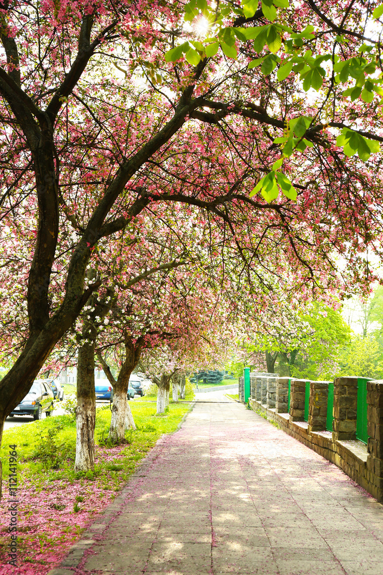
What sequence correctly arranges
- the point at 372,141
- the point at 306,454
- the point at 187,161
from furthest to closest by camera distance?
the point at 306,454, the point at 187,161, the point at 372,141

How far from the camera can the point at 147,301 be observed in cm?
1176

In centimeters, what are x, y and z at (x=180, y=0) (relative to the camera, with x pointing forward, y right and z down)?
(579, -15, -383)

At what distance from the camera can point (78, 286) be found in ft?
16.4

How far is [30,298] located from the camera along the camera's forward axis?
473cm

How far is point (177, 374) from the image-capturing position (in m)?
28.9

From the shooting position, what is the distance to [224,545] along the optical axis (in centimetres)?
480

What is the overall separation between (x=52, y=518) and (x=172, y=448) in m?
6.12

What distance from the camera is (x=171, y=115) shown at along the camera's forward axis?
7867 mm

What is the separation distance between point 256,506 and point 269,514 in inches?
15.8

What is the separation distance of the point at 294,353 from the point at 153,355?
75.0ft

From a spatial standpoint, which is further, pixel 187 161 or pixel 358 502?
pixel 187 161

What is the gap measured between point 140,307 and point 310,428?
5475 millimetres

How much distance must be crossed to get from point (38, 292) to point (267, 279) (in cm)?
725

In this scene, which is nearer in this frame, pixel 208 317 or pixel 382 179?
pixel 382 179

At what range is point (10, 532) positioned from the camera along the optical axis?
5.29 meters

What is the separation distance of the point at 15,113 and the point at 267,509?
6.09m

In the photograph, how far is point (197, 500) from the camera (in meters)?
6.63

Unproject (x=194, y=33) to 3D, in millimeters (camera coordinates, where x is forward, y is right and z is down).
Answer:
(5770, 38, -3380)

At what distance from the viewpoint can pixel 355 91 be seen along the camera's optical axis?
8.97 ft

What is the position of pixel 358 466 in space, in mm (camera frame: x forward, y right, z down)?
(7547, 2908, 3113)

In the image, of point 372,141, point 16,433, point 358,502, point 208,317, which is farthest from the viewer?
point 16,433
